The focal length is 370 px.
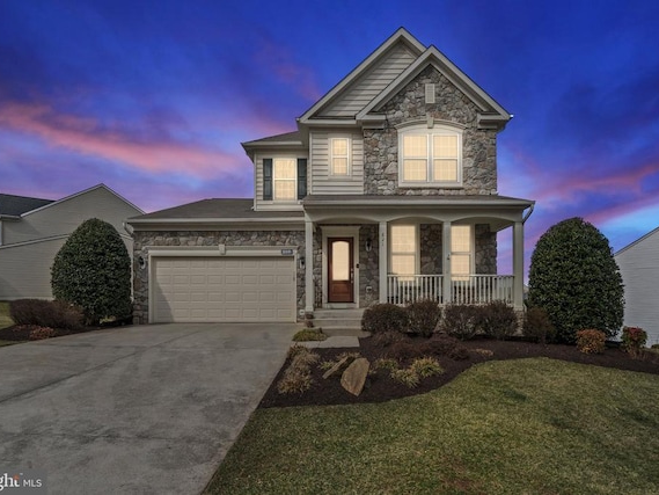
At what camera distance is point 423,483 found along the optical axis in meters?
3.12

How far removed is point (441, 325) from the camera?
8644mm

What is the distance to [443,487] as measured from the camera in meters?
3.08

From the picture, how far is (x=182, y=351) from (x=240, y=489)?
17.2 ft

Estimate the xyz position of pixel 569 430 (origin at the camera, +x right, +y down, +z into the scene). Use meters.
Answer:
(2.74, 2.09, 4.18)

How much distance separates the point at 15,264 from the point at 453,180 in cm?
2297

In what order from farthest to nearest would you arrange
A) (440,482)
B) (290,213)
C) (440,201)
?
1. (290,213)
2. (440,201)
3. (440,482)

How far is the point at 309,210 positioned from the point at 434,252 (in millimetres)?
4481

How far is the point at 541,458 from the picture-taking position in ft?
11.8

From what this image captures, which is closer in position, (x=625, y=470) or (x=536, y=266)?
(x=625, y=470)

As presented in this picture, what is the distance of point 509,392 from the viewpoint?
5.16 m

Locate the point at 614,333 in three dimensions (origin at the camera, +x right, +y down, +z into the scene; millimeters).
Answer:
(6197, 1859, 7937)

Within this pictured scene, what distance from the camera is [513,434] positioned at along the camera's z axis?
403 centimetres

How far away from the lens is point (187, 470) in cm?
340

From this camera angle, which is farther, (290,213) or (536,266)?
(290,213)

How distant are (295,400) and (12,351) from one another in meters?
6.79

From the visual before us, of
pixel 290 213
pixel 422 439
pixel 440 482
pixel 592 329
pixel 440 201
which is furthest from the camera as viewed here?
pixel 290 213

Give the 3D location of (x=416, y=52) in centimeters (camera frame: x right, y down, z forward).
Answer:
(304, -681, 1290)

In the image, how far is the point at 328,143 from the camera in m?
12.6

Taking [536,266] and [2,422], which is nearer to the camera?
[2,422]

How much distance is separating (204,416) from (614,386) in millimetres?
5843

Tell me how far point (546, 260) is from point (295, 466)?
7.48 m

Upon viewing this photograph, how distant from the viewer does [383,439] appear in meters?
3.85
